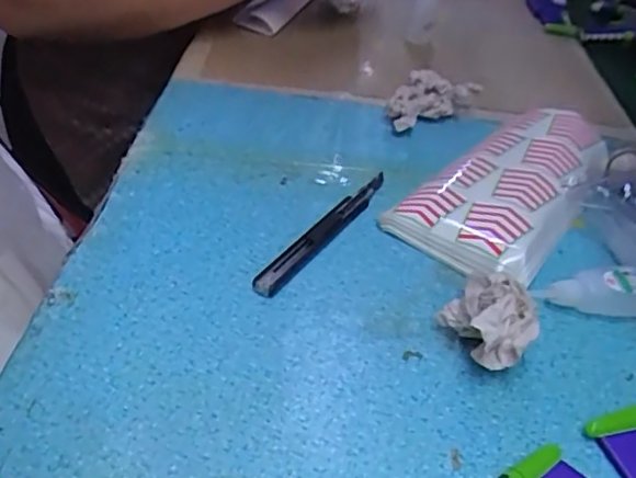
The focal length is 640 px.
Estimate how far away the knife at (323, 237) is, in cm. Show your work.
Opposite edges: (256, 293), (383, 179)
Real size across the line of sight ≈ 11.5 cm
Size in pixels = √((383 - 256)² + (293 - 179)²) = 171 px
Distance from the camera = focal length · real size / size in pixels = 640 · 11.5 / 171 = 43.0 cm
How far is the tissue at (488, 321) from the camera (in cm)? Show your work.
Opposite edges: (448, 302), (517, 362)
Real size across the line of sight ≈ 5.1 cm
Size in pixels = √((517 - 448)² + (362 - 302)²) = 91 px
Distance from the camera = focal length · real size / size in pixels = 640 · 5.1 / 91 = 35.9 cm
